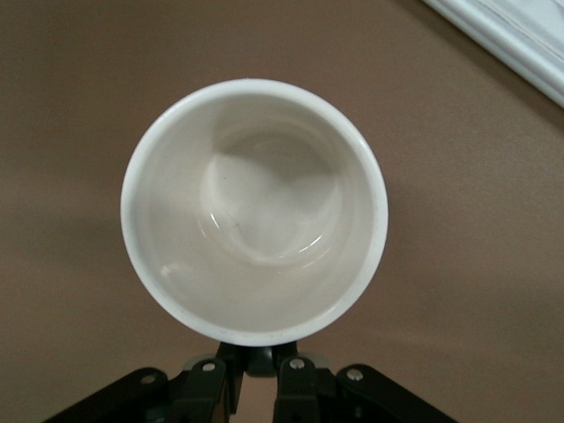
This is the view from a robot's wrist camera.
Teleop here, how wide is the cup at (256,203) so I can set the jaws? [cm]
Roughly 9.6 cm
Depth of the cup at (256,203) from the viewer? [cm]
Roughly 19.8 cm
